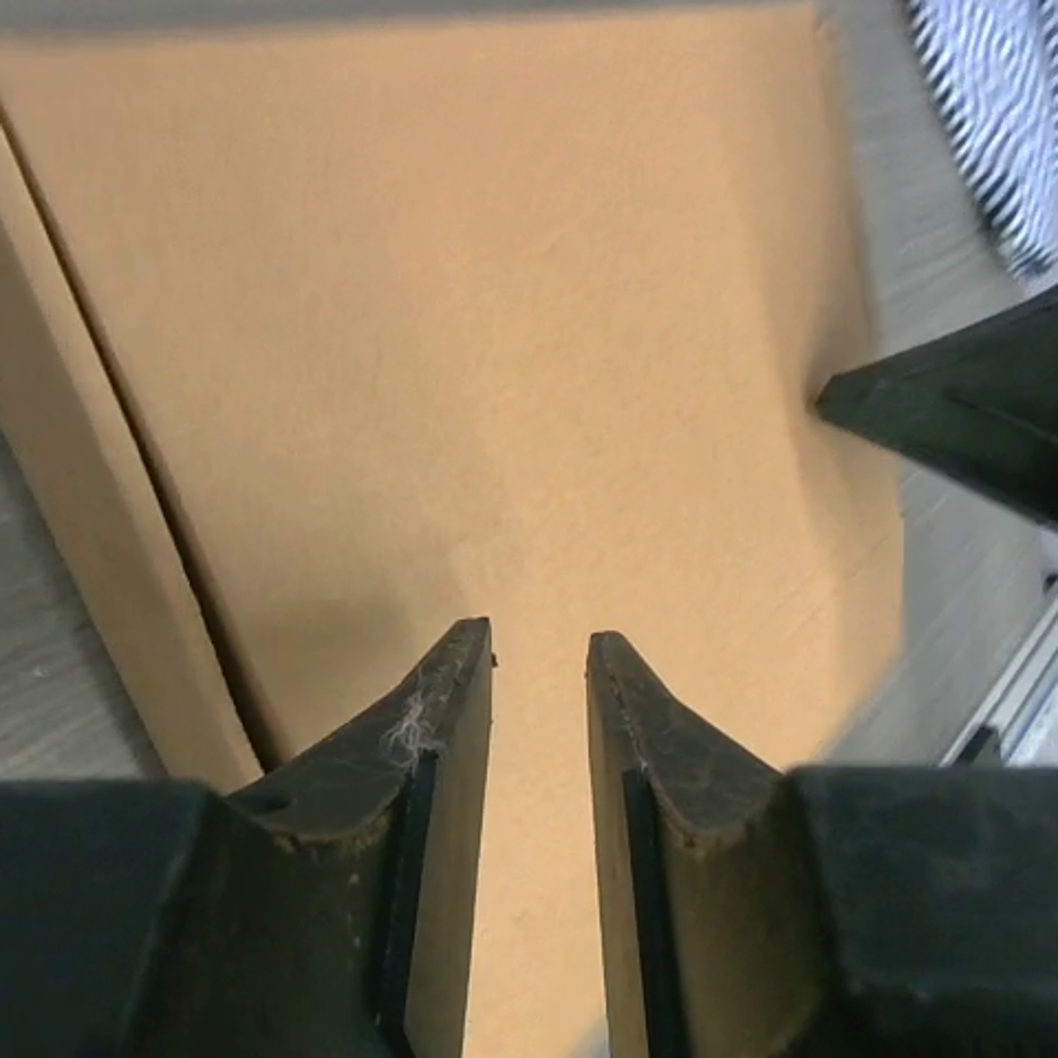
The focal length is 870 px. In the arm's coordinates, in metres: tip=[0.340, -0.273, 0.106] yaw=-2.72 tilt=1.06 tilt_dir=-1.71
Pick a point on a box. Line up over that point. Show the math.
Box: at (373, 336)
Going straight down, the gripper lands at: (415, 610)
Error right in the image ~ -0.010 m
Error up in the image ~ 0.053 m
Image right, in the arm's axes = (cos(yaw), sin(yaw)) = (cos(-2.72), sin(-2.72)) = (-0.912, -0.409)
Image up, in the arm's axes = (-sin(yaw), cos(yaw)) = (0.409, -0.912)
Move = error right * image right + error up * image up = -0.010 * (-0.912, -0.409) + 0.053 * (0.409, -0.912) = (0.031, -0.044) m
New position = tip + move = (0.340, -0.273) + (0.031, -0.044) = (0.371, -0.317) m
Length of the move = sqrt(0.031**2 + (-0.044)**2) = 0.054 m
Lined up before moving (within 0.02 m)? 0.054 >= 0.02, so no
